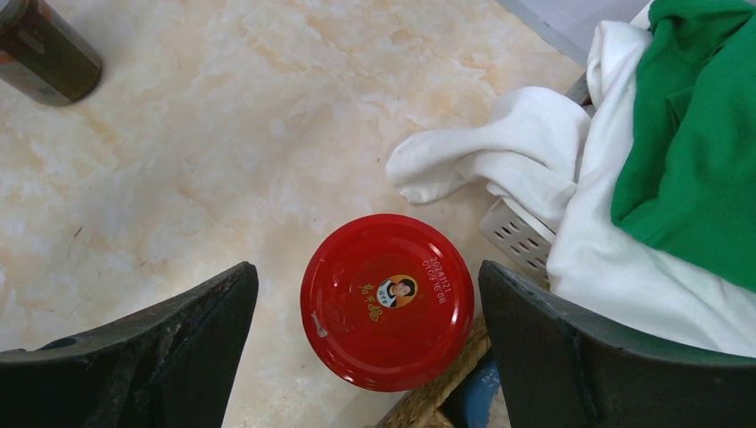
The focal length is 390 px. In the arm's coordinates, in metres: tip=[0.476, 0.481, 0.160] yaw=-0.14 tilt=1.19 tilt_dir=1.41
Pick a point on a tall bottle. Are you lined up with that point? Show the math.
Tall bottle: at (51, 62)
Where the gripper would land, going straight down: (368, 269)
Offset right in the picture ≈ -0.224 m
Offset up in the picture ≈ 0.161 m
Picture right, in the arm's axes = (cos(yaw), sin(yaw)) = (cos(-0.14), sin(-0.14)) = (0.990, -0.140)
Picture up, in the arm's axes = (-sin(yaw), cos(yaw)) = (0.140, 0.990)
Move = offset right · picture right + offset up · picture up = -0.224 · (0.990, -0.140) + 0.161 · (0.140, 0.990) = (-0.199, 0.191) m
Target = tip + move = (0.476, 0.481) + (-0.199, 0.191) = (0.277, 0.672) m
Distance to move = √((-0.199)² + 0.191²) = 0.276 m
Lined up (within 0.02 m)? 0.276 ≥ 0.02, so no
